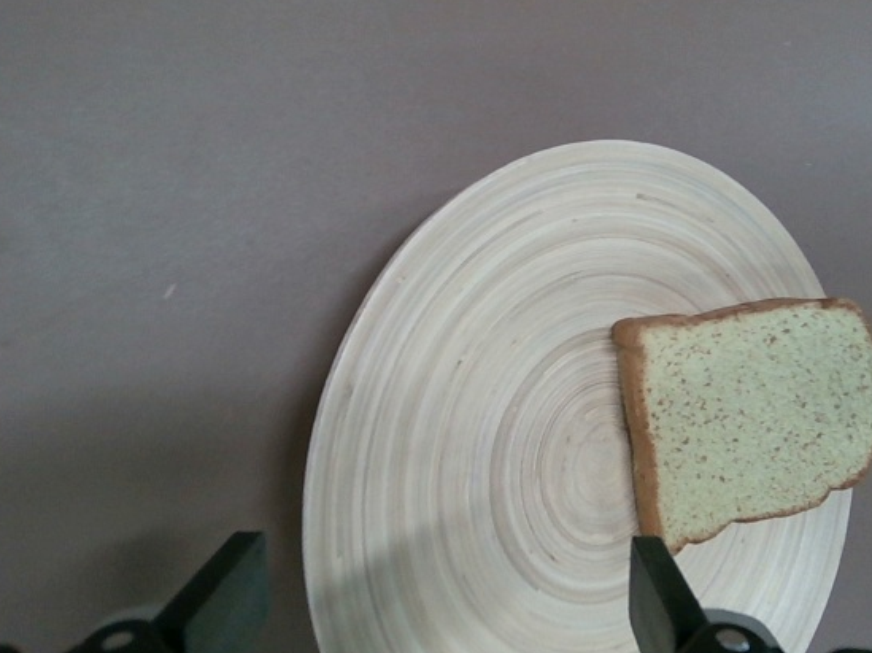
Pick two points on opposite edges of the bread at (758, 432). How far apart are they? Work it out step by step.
Physical span ≈ 11.0 cm
Edge pixels: (741, 305), (770, 517)
Apparent span = √((770 - 741)² + (517 - 305)²) = 214 px
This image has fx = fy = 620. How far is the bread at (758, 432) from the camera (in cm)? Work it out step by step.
Depth = focal length × physical span / apparent span = 620 × 11.0 / 214 = 31.9 cm
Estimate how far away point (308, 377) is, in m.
0.247
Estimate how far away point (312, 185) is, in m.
0.246
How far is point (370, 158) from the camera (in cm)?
25.8
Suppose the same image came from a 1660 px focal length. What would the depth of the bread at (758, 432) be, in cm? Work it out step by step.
Depth = focal length × physical span / apparent span = 1660 × 11.0 / 214 = 85.3 cm
